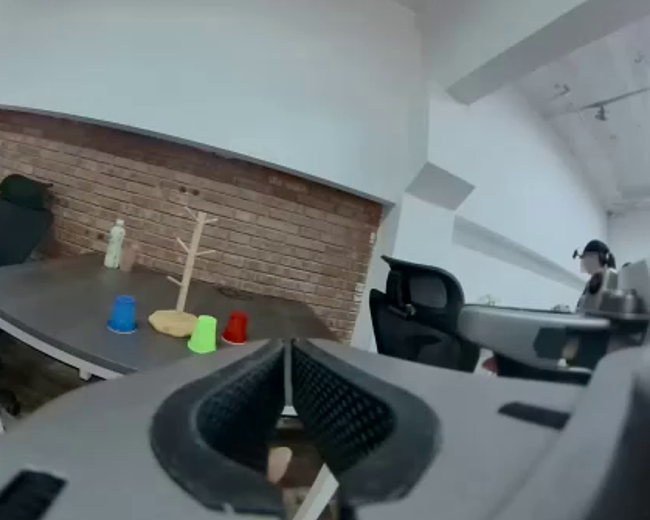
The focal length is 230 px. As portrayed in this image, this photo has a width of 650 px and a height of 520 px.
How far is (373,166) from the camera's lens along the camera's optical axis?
48.44 inches

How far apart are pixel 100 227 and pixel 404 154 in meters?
1.777

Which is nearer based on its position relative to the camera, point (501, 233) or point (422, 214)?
point (422, 214)

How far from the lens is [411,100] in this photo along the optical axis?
1.256 metres

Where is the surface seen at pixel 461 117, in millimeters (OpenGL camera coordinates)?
(864, 822, -1188)

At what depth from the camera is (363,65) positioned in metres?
1.141

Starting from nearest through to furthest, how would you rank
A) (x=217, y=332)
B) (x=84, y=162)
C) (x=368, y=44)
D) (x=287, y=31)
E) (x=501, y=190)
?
(x=217, y=332)
(x=84, y=162)
(x=287, y=31)
(x=368, y=44)
(x=501, y=190)

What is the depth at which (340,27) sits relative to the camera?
1057 mm

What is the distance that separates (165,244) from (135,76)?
3.022 feet

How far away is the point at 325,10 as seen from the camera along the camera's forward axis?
1.005 m

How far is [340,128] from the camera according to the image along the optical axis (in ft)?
3.729

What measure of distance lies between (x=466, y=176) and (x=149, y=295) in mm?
1648

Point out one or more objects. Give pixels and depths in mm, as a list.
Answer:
- blue cup [123,315]: 442 mm
- mug tree [191,266]: 596 mm

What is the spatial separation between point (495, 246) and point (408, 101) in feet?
4.224

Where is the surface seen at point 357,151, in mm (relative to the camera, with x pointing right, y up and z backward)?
(191, 582, -1187)

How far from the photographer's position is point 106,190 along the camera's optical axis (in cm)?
86.9

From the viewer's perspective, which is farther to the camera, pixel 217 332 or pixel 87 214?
pixel 87 214

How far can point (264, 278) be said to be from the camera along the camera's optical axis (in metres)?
1.233
